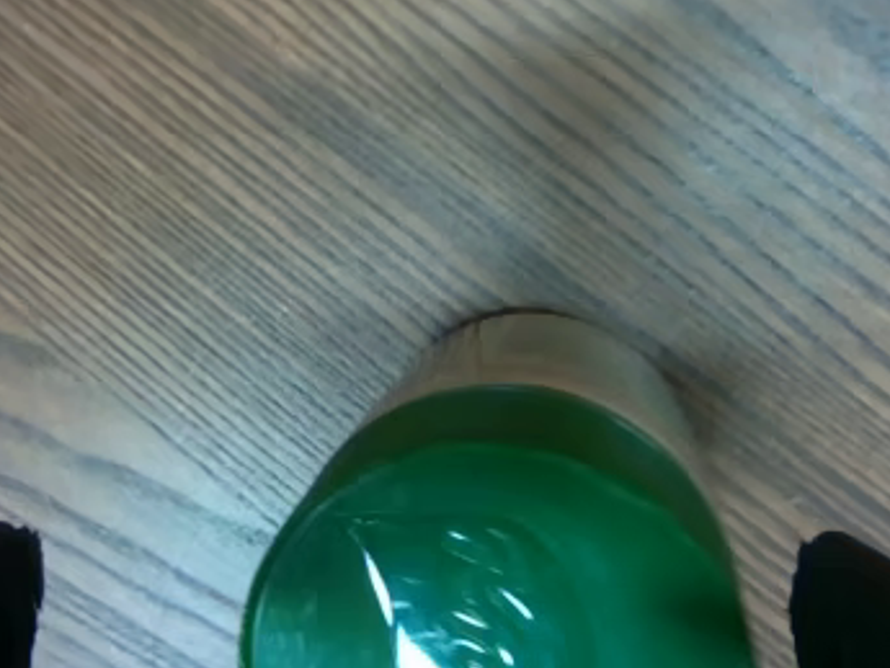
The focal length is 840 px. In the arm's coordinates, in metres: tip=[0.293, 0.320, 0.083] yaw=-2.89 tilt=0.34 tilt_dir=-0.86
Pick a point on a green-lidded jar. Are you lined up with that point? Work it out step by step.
Green-lidded jar: pixel (496, 591)
Spot straight below the gripper: (432, 572)
Error right in the image ≈ 0.007 m
Error up in the image ≈ -0.001 m
Image right, in the arm's axes = (cos(yaw), sin(yaw)) = (cos(-2.89), sin(-2.89)) = (-0.969, -0.249)
Image up, in the arm's axes = (-sin(yaw), cos(yaw)) = (0.249, -0.969)
Move = error right × image right + error up × image up = 0.007 × (-0.969, -0.249) + (-0.001) × (0.249, -0.969) = (-0.007, -0.001) m
New position = tip + move = (0.293, 0.320) + (-0.007, -0.001) = (0.286, 0.319) m
Distance to move = √((-0.007)² + (-0.001)²) = 0.007 m
Lined up (within 0.02 m)? 0.007 < 0.02, so yes
